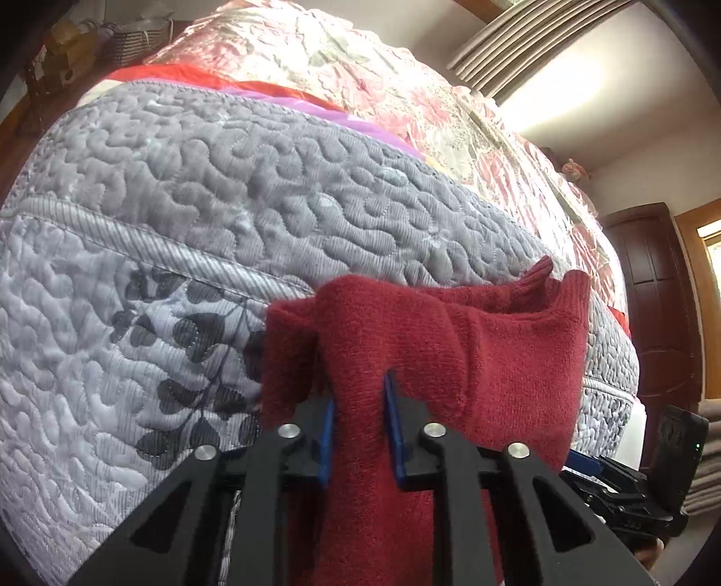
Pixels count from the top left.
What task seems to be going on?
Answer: Handling or folding clothing
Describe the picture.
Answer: A gripper's jaws are at a dark red knit garment lying on a bed with a grey quilted cover, with floral bedding and a dark wooden door behind it.
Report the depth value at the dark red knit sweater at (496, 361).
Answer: 14.5 centimetres
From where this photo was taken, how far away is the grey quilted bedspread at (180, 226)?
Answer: 12.9 centimetres
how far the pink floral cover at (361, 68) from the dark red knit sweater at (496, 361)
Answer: 80.3 centimetres
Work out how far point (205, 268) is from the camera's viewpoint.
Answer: 13.6 centimetres
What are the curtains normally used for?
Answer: They are used to cover a window and block light.
